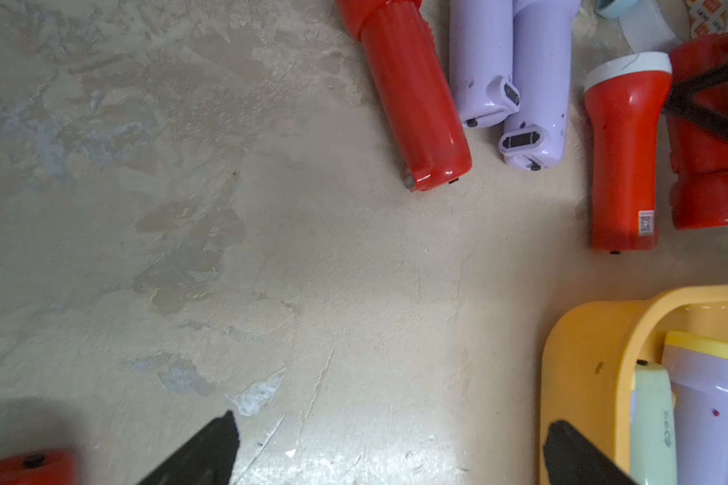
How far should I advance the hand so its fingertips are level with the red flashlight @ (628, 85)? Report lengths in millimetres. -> Close to 172 millimetres.
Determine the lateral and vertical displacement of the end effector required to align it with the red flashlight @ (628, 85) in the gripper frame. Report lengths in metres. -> Go 0.150 metres to the right and 0.084 metres up.
